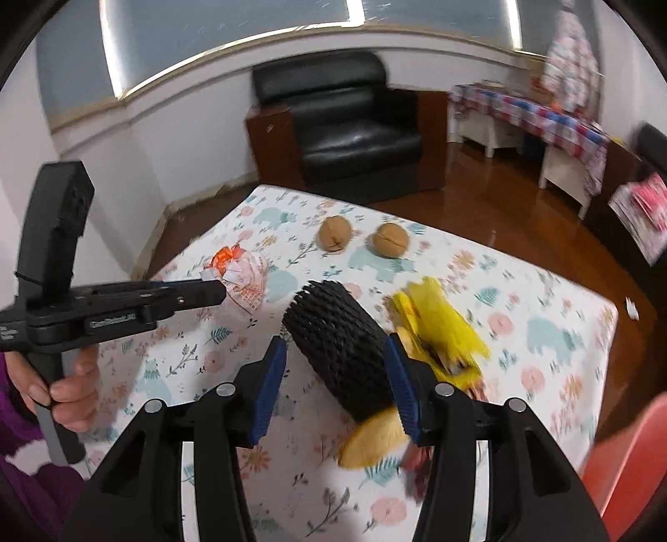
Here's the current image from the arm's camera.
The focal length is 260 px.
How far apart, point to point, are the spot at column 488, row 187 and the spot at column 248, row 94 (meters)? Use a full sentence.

In the real scene, the spot at column 488, row 187 and the spot at column 248, row 94 are separated by 1.57 metres, point to point.

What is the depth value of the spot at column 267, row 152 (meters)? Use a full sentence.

The depth at the spot at column 267, row 152 is 0.90 metres.

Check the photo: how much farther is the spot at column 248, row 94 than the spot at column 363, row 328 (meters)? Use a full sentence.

Measured from the camera, the spot at column 248, row 94 sits behind the spot at column 363, row 328 by 1.08 metres.

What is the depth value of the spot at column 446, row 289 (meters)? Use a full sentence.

The distance from the camera to the spot at column 446, row 289 is 0.22 metres.

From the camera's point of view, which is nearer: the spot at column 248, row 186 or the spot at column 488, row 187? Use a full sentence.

Comparing the spot at column 248, row 186 with the spot at column 488, row 187, the nearer to the camera is the spot at column 488, row 187.

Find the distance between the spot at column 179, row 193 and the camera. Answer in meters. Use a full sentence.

The camera is separated from the spot at column 179, row 193 by 1.56 metres.

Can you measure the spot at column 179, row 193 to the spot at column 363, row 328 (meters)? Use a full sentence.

The distance from the spot at column 179, row 193 to the spot at column 363, row 328 is 1.91 metres.

